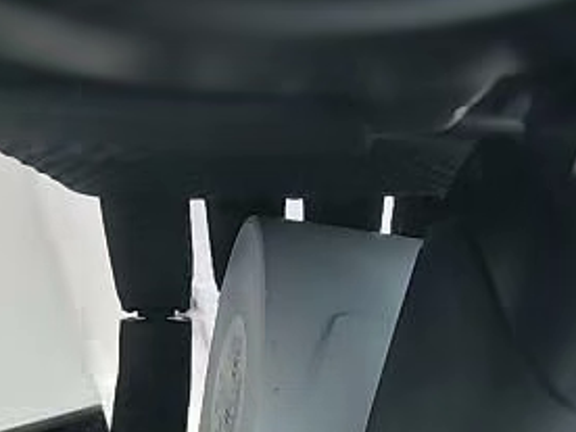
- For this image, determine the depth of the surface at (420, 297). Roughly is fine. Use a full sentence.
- From the lens, the surface at (420, 297) is about 0.07 m away.
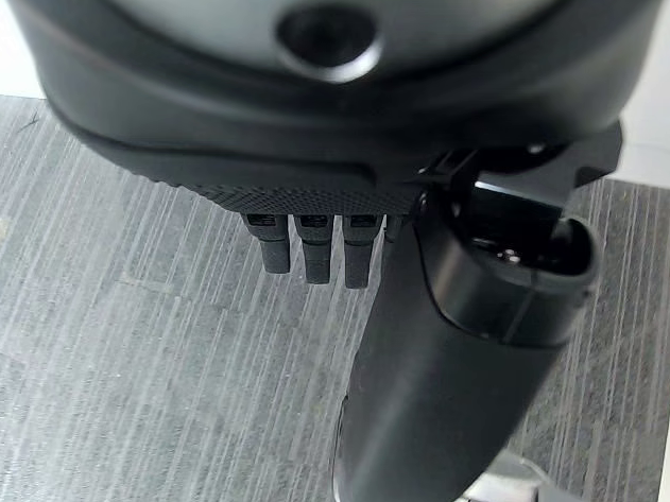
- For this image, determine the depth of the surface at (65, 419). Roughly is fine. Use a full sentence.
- From the lens, the surface at (65, 419) is about 0.59 m away.
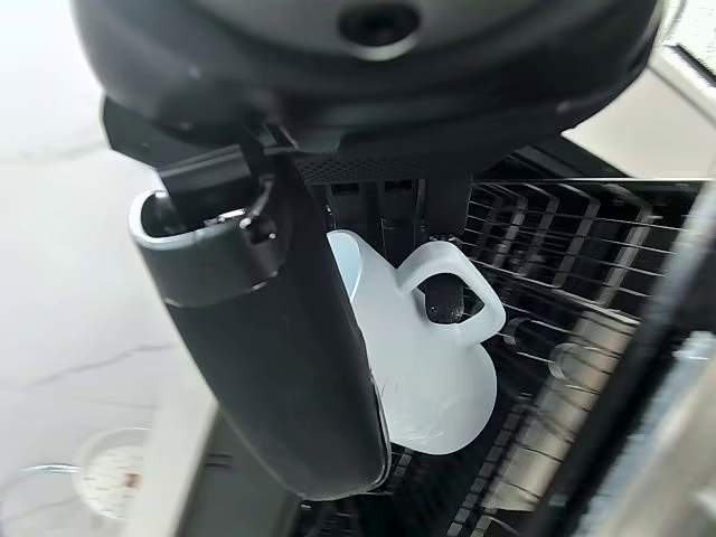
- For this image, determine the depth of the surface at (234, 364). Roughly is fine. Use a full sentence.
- From the lens, the surface at (234, 364) is about 0.06 m away.
